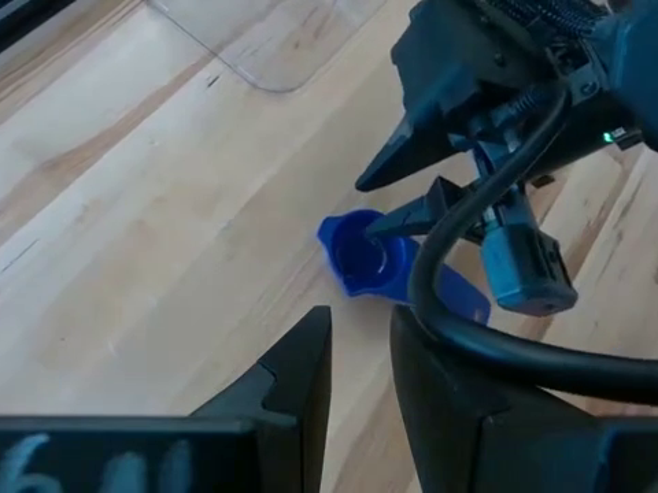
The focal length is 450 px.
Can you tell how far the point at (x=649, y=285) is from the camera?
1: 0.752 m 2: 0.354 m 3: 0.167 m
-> 2: 0.354 m
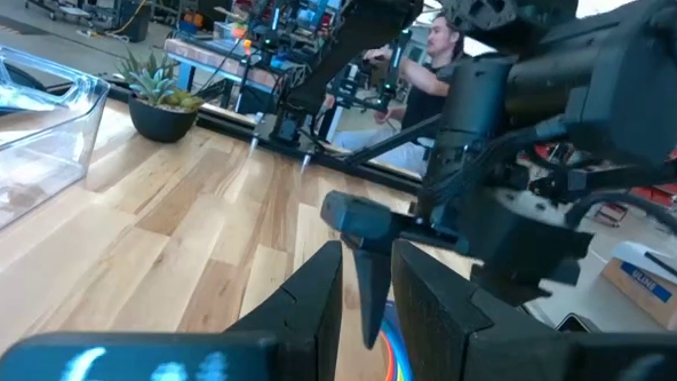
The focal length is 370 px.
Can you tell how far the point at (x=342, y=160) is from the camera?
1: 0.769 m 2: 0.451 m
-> 1: 0.769 m
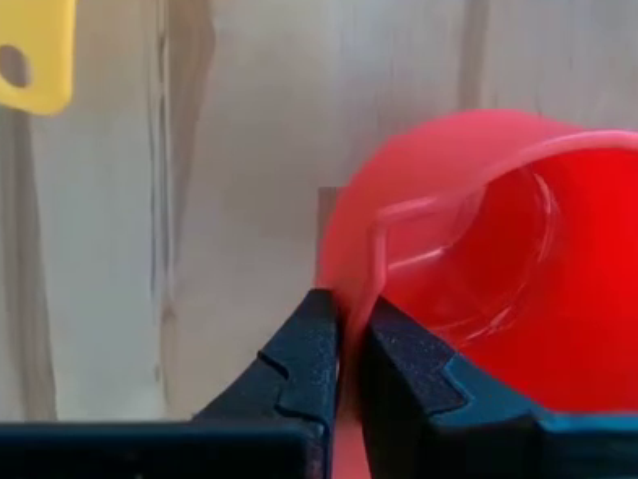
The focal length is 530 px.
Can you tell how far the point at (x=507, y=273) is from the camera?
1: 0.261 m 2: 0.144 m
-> 2: 0.144 m
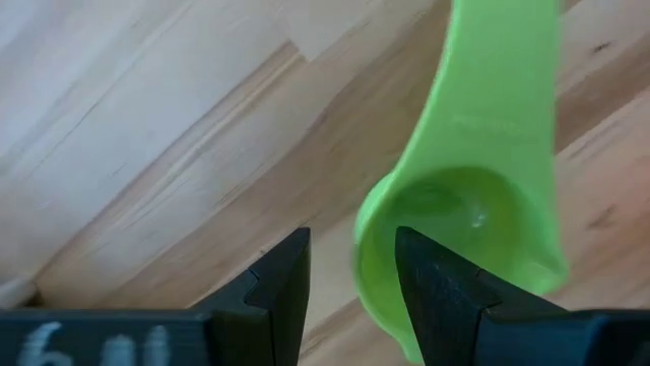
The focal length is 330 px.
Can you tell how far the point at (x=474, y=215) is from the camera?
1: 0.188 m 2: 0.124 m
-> 2: 0.124 m
